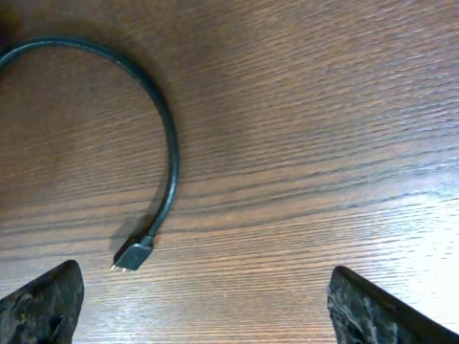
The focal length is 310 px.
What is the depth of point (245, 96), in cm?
14.6
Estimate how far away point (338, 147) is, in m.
0.142
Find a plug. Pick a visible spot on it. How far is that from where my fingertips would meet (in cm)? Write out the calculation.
Where the fingertips would meet: at (207, 284), depth ≈ 9.5 cm
Plug: at (135, 251), depth ≈ 17.9 cm
Forward = object depth − fingertip depth = 17.9 − 9.5 = 8.4 cm
Right of the fingertips ≈ -4.1 cm
Down from the fingertips ≈ 1.2 cm
Distance = √(forward² + right² + down²) = √(8.4² + (-4.1)² + 1.2²) = 9.4 cm
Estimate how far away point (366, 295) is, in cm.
7.3
